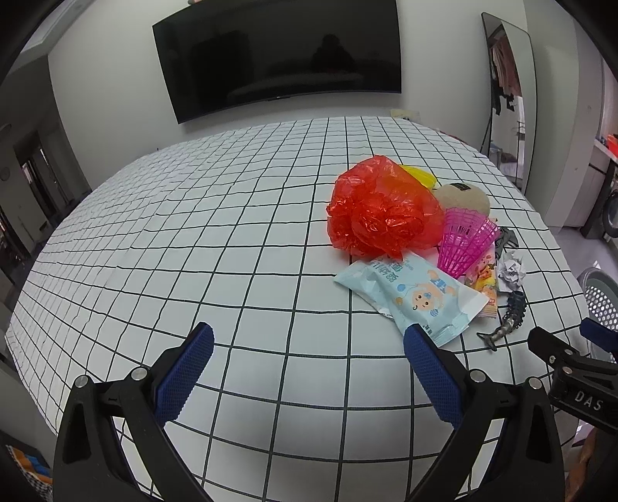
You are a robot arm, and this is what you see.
Please tell me whether pixel <171, 165> or pixel <382, 347> is farther from the camera. Reply in plain English.
Probably pixel <171, 165>.
Range to pixel <247, 100>? Reply in plain English.
I'd estimate 44.8 inches.
Estimate depth: pixel <330, 205>. Reply in plain English.
Its depth is about 7.0 inches.
